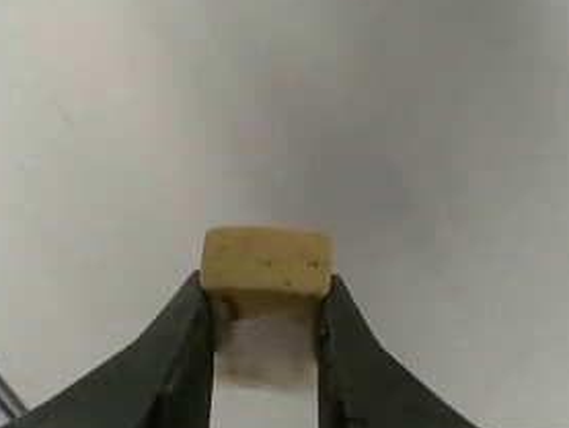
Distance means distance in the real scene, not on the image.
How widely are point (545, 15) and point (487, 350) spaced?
0.105 metres

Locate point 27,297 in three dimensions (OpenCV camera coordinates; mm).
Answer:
(-95, 31, 300)

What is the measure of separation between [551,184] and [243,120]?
0.089 metres

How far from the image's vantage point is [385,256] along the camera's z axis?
0.244 meters

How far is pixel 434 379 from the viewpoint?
10.22 inches

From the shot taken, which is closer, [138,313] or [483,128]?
[483,128]

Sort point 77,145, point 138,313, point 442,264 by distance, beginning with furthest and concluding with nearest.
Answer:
point 138,313 > point 77,145 > point 442,264

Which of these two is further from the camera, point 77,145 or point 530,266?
point 77,145

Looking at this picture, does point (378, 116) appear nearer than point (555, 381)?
Yes

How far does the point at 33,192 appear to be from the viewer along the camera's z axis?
0.276m

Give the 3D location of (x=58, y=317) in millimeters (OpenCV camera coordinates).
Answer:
(-83, 38, 300)

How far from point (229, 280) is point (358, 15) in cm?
10.8

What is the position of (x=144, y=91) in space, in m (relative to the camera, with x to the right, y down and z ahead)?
(-0.042, -0.037, 0.243)

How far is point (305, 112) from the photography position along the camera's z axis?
0.230m

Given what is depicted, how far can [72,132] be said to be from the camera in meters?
0.258

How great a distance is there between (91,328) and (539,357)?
158 millimetres

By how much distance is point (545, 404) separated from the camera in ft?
0.827

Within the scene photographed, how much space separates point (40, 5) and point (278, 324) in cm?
15.1

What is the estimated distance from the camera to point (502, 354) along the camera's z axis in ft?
0.814

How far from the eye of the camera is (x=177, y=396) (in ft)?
0.336

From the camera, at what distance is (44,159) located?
0.267m

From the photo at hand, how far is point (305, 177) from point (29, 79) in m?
0.093

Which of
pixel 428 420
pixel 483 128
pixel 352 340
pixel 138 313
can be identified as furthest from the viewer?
pixel 138 313
